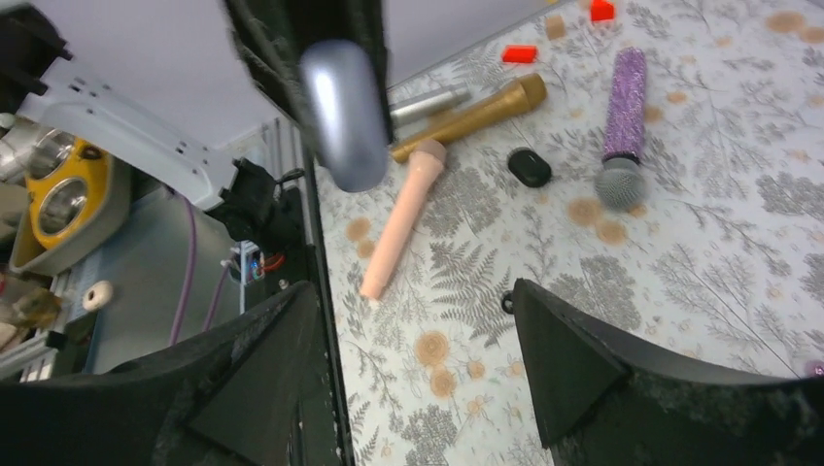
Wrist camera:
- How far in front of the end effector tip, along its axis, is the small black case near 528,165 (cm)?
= 32.4
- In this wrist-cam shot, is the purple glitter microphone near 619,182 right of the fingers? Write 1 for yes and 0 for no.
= 1
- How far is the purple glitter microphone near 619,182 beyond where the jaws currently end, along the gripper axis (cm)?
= 24.7
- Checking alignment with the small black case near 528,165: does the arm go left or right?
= right
